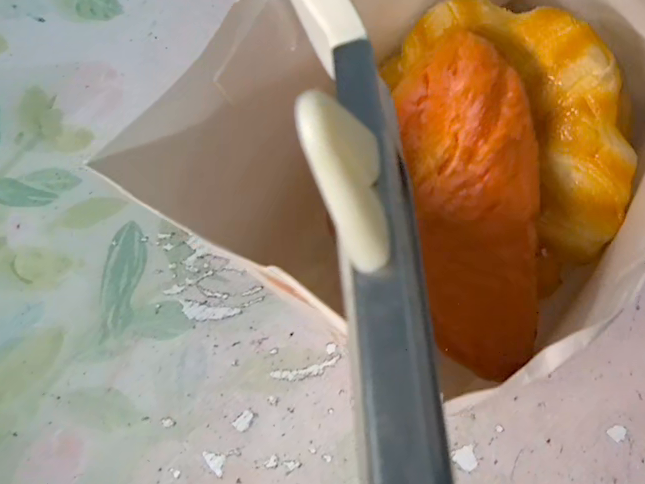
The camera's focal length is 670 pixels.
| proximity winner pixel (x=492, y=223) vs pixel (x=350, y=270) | pixel (x=350, y=270) |
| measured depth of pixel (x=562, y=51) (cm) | 27.8 |
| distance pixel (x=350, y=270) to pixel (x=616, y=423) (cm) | 37.2 |
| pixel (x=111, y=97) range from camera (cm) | 51.3 |
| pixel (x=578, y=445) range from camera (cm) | 41.1 |
